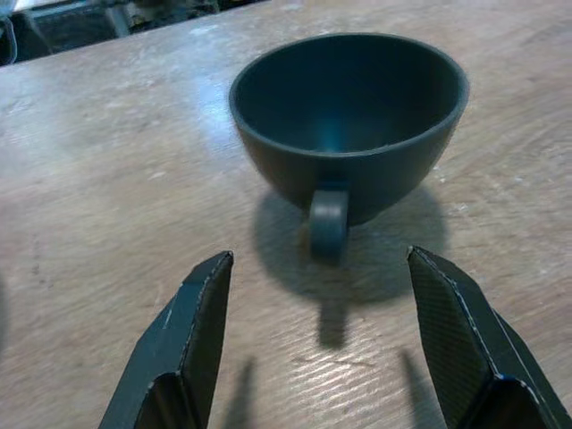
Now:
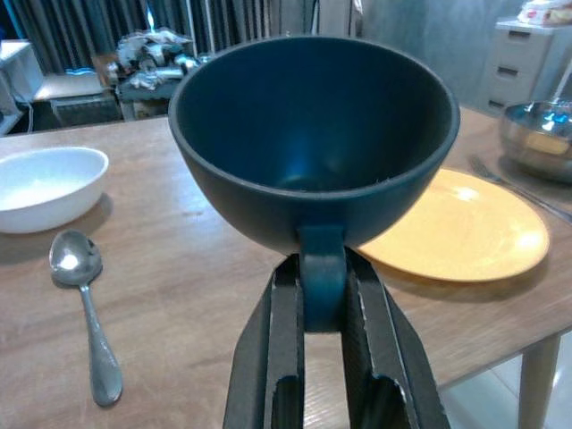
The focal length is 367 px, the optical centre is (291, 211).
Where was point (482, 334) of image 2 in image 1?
out of view
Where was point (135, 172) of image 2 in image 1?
[98, 163]
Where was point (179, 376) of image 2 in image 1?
out of view
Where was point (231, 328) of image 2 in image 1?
out of view
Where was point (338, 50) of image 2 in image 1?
moved
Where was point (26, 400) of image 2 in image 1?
out of view
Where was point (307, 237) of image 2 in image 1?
on the gripper
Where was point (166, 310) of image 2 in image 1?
out of view
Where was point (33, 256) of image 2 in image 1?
out of view
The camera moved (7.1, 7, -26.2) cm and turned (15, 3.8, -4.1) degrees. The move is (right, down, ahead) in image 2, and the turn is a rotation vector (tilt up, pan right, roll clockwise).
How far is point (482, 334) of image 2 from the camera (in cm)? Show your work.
Match in image 1: out of view, so can't triangulate
Depth ~ 25.6 cm
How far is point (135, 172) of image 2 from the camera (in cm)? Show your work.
Match in image 1: (98, 163)
Lens distortion: small
Corrected for the turn = (98, 163) rotated by (-15, -3.8, 4.1) degrees = (67, 244)
Disparity in y = 244 - 172 = 72 px
Pixels from centre = 244 - 211 = 33 px
Depth = (focal length * move down - pixels from centre * move ahead) / disparity = (367 * 7 - 33 * (-26.2)) / 72 = (2569 - (-864.6)) / 72 = 3433.6 / 72 = 47.7 cm
